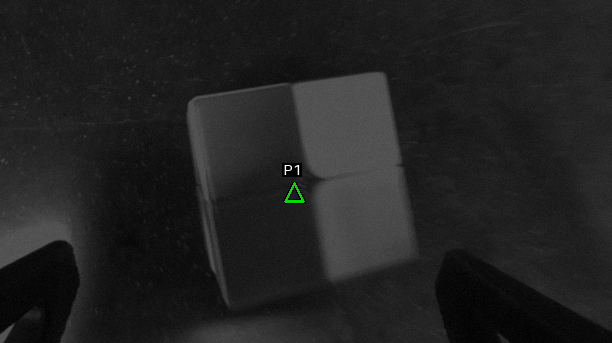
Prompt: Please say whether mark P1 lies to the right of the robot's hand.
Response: yes

